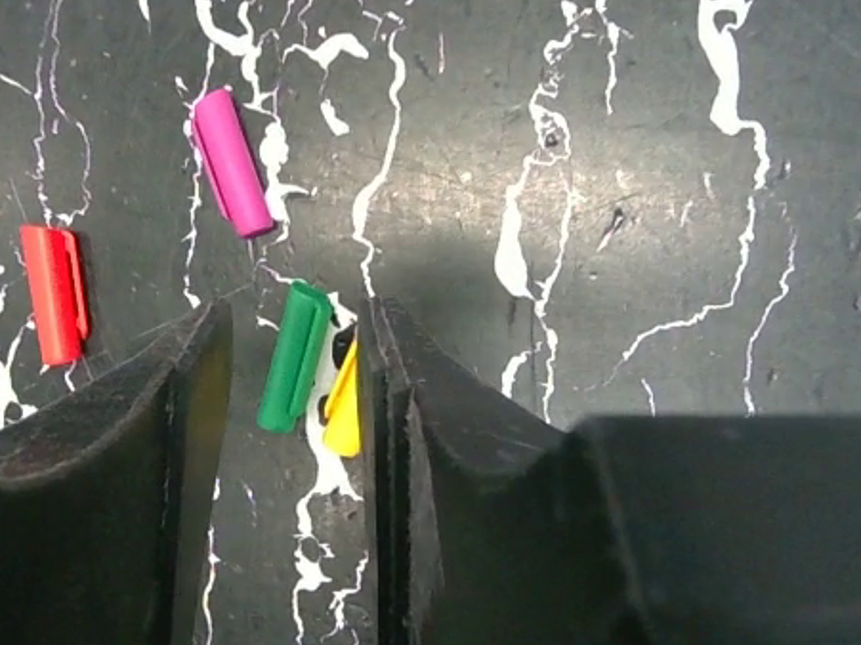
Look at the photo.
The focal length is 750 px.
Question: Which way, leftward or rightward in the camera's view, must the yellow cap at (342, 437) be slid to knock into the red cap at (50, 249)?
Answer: Leftward

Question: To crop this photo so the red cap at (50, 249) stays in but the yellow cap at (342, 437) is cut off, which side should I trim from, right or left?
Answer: Right

